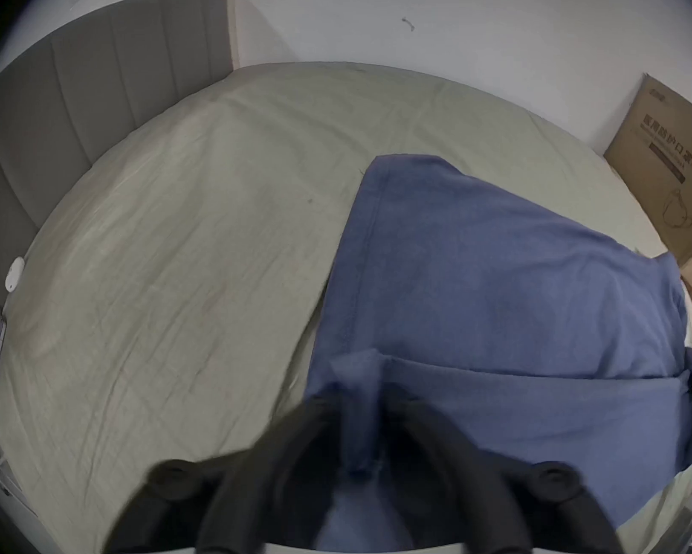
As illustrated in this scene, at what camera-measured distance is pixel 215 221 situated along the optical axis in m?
0.17

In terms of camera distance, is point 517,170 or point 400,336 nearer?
point 400,336

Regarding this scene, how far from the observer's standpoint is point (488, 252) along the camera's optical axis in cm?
16.2

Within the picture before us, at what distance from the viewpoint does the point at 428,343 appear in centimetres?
14.2

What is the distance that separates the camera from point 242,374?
4.53 inches

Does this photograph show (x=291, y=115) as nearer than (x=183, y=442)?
No

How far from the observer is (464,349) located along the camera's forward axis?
14.0 centimetres

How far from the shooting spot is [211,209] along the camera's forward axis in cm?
17.8

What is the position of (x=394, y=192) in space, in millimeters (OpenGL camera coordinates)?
(39, 70, -189)

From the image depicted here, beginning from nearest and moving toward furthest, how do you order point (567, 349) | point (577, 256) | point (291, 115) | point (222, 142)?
point (567, 349) < point (577, 256) < point (222, 142) < point (291, 115)

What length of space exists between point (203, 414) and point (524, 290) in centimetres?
22.3

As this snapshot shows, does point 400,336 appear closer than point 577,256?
Yes

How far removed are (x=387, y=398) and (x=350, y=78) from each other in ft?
2.00

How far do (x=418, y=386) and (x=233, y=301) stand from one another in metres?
0.12

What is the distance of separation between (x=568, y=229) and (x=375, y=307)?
236 mm

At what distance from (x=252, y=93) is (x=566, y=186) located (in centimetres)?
57.9

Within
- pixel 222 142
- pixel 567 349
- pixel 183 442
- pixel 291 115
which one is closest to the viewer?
pixel 183 442

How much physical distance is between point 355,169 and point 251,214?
3.99 inches

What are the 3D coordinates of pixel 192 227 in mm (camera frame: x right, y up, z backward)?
(-123, 39, -167)

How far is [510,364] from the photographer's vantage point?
0.443ft

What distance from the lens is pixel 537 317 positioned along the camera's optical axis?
0.470 ft

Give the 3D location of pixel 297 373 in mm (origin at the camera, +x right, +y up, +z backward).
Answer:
(-26, -50, -117)

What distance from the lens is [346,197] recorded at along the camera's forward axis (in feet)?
0.61
